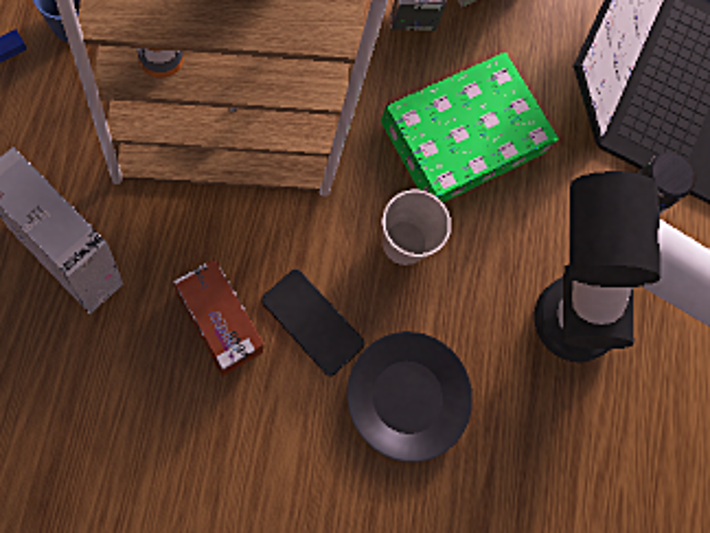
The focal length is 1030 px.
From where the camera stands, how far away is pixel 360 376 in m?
1.40

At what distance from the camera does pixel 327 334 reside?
141.7 centimetres

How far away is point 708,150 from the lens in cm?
154.7

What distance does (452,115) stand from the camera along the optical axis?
1460 mm

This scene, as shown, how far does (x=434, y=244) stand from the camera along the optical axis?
1.42 m

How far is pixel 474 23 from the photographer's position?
1.57m

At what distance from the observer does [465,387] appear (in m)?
1.41
